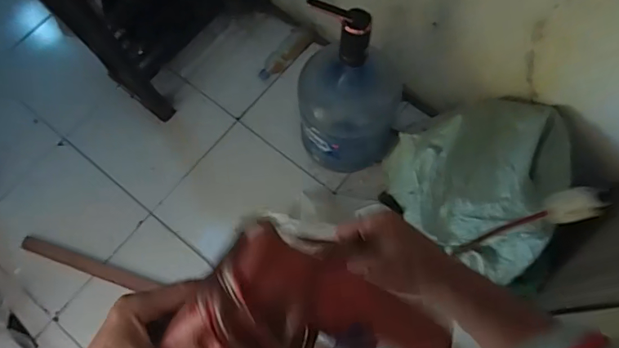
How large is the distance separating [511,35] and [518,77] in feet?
0.381

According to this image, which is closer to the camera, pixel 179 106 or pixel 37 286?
pixel 37 286

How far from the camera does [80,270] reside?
4.550ft

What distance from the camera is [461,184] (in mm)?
1046

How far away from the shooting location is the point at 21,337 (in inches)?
51.55

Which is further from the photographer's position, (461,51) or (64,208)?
(64,208)

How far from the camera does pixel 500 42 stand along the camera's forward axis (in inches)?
43.46

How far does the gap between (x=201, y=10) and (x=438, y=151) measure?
1.006 meters

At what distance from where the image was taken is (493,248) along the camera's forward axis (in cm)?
109.4

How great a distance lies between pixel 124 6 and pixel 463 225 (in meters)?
1.216

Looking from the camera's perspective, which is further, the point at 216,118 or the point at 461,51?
the point at 216,118

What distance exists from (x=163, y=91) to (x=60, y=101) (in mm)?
354

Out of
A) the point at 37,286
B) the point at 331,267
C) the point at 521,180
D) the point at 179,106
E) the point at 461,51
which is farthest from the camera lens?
the point at 179,106

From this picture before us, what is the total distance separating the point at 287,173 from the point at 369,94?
420 mm

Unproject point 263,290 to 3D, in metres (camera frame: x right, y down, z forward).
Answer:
(-0.030, 0.077, 0.317)

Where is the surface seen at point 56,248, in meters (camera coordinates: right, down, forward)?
(-0.750, 0.222, 1.425)

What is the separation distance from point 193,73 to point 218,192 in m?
0.425

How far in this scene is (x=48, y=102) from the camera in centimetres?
159.9

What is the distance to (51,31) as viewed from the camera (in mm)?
1760

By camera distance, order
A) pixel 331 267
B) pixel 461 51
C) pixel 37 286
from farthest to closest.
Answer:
pixel 37 286 → pixel 461 51 → pixel 331 267

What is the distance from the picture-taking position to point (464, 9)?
1.104m

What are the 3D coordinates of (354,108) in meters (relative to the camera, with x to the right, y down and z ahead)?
(0.116, -0.168, 1.228)

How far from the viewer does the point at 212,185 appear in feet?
4.931
